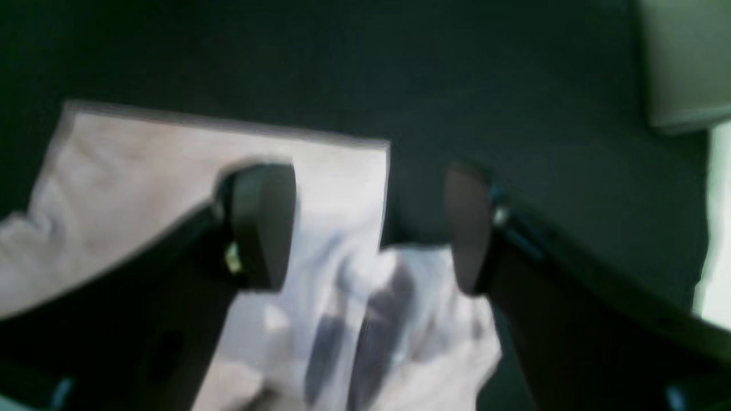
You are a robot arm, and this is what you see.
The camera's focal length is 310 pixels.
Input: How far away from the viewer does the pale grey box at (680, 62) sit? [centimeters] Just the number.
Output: 21.6
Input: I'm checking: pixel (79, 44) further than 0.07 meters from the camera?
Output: Yes.
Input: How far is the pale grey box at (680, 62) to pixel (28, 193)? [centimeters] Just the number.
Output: 40.8
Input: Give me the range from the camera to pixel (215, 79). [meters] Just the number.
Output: 0.172
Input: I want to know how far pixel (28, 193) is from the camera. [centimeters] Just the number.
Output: 15.6
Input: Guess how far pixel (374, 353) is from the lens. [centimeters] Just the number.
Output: 18.7
